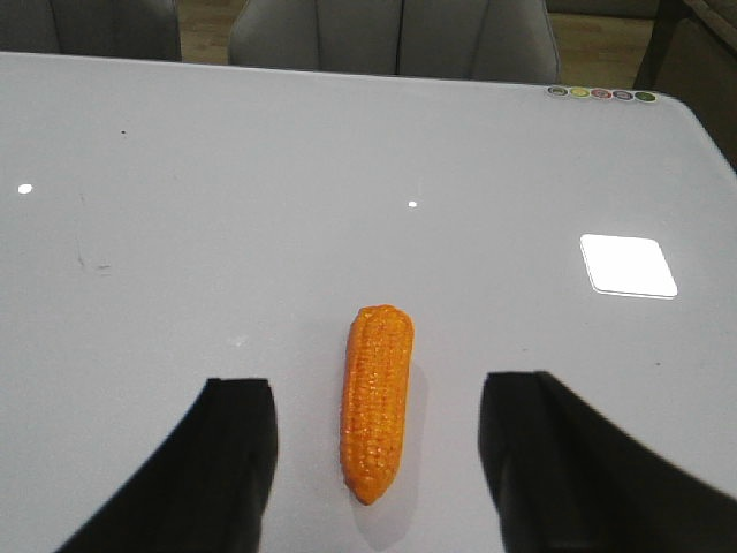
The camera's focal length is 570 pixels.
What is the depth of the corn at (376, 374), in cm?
37.0
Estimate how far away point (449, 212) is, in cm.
55.3
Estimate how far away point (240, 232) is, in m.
0.519
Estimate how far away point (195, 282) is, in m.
0.470
